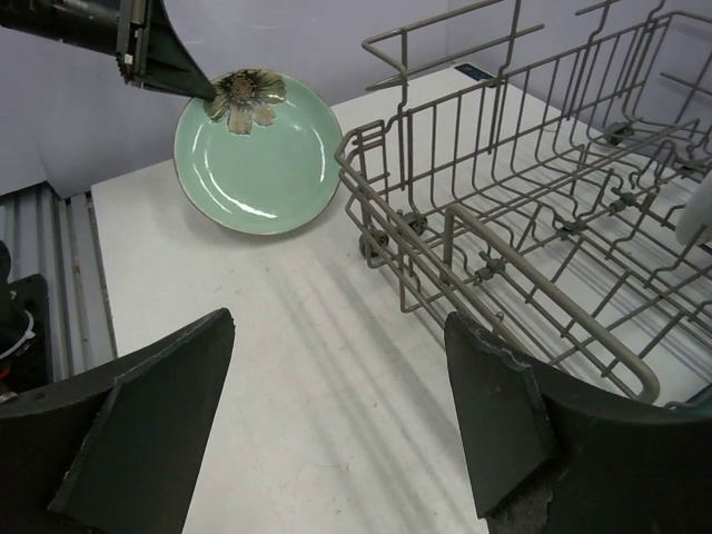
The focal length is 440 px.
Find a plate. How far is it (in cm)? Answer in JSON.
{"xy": [261, 156], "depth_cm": 53.9}
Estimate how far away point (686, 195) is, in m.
0.505
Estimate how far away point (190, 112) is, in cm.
50.3
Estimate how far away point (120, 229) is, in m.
0.579
